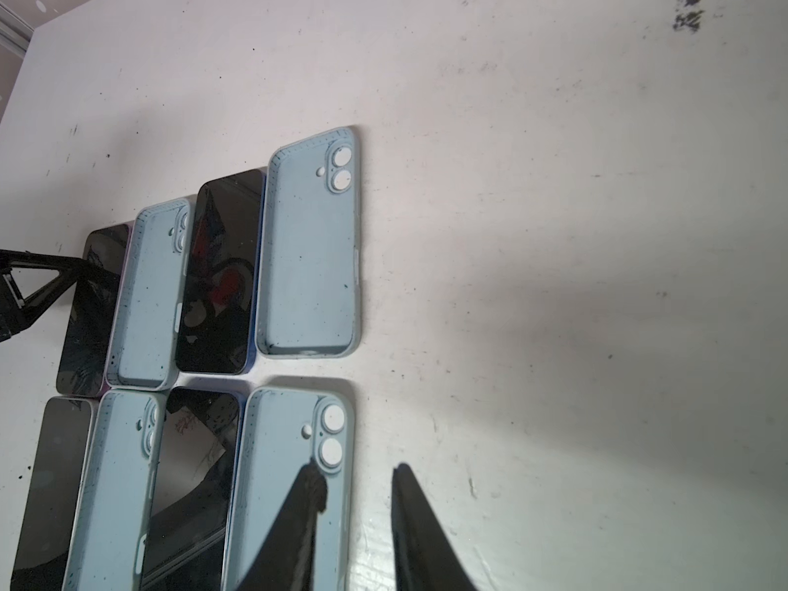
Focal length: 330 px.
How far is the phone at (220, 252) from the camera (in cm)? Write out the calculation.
Physical size: about 14.9 cm
Endpoints: (213, 373), (226, 177)
Size in pixels = sqrt((226 - 213)^2 + (373 - 177)^2) = 196 px
Depth = focal length * physical size / size in pixels = 330 * 14.9 / 196 = 25.1 cm
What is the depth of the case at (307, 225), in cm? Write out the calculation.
Physical size: about 15.5 cm
Endpoints: (307, 139), (307, 356)
Size in pixels = 356 - 139 = 217 px
Depth = focal length * physical size / size in pixels = 330 * 15.5 / 217 = 23.6 cm
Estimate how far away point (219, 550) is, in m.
0.204
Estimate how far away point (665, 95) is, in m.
0.171
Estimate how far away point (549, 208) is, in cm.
18.1
